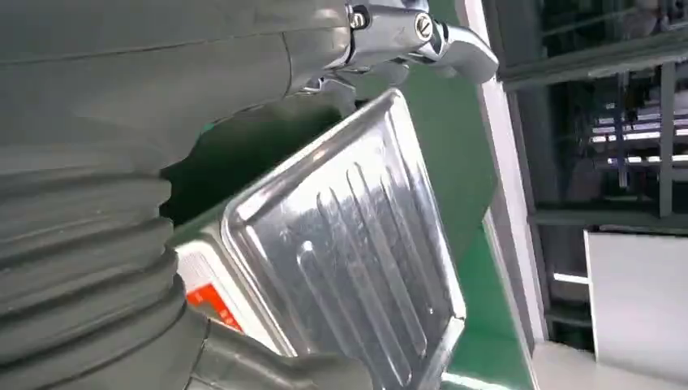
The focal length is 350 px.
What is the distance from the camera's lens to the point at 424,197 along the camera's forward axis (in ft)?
1.275

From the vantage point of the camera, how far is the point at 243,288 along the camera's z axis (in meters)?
0.226

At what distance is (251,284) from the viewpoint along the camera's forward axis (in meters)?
0.228

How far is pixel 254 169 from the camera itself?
0.997 feet

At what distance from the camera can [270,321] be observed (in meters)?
0.241

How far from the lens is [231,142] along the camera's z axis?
11.45 inches

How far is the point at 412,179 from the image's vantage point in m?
0.375

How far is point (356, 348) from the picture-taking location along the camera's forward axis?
315 millimetres

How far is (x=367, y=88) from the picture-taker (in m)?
0.439
